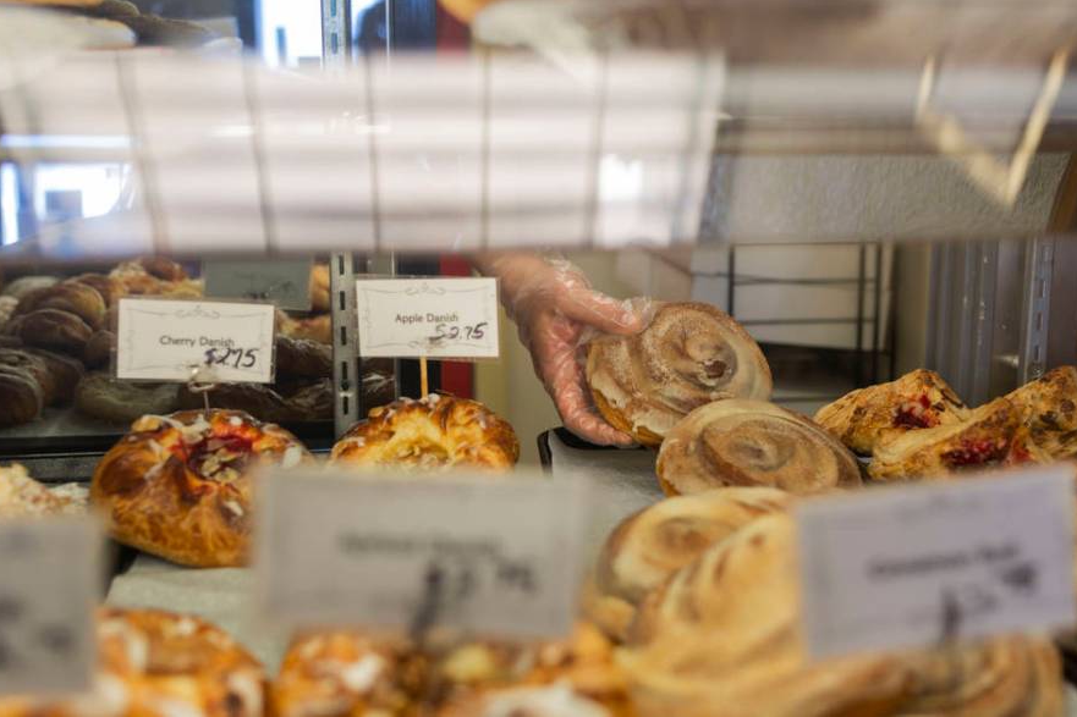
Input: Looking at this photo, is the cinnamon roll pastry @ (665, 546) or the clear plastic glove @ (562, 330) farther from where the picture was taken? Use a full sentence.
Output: Of the cinnamon roll pastry @ (665, 546) and the clear plastic glove @ (562, 330), the one with the larger depth is the clear plastic glove.
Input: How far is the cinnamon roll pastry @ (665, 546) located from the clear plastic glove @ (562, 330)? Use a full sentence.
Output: The cinnamon roll pastry @ (665, 546) and the clear plastic glove @ (562, 330) sit about 27.5 centimeters from each other.
